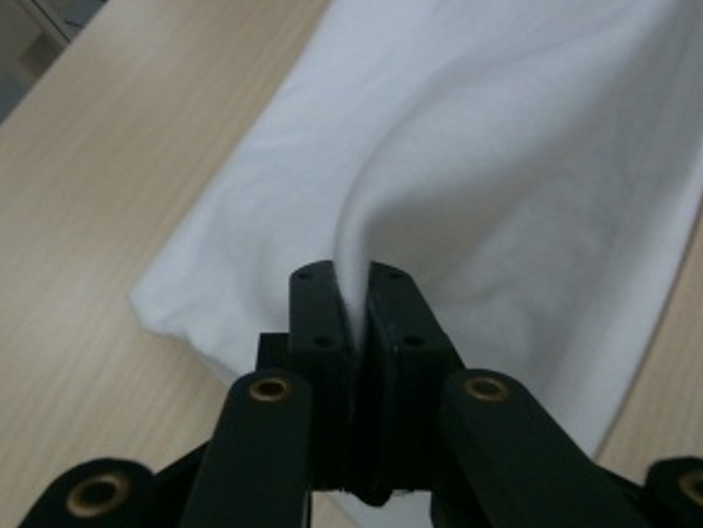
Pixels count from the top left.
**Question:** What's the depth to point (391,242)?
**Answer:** The camera is separated from point (391,242) by 0.151 meters.

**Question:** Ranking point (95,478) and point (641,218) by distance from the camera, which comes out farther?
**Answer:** Of point (95,478) and point (641,218), the more remote from the camera is point (641,218).

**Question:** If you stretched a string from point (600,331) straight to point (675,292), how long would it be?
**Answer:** The direct distance between point (600,331) and point (675,292) works out to 0.024 meters.

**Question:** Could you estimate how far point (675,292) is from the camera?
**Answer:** Point (675,292) appears at a camera distance of 0.163 meters.

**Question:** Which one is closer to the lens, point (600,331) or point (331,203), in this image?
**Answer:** Of point (331,203) and point (600,331), the one nearer the lens is point (600,331).

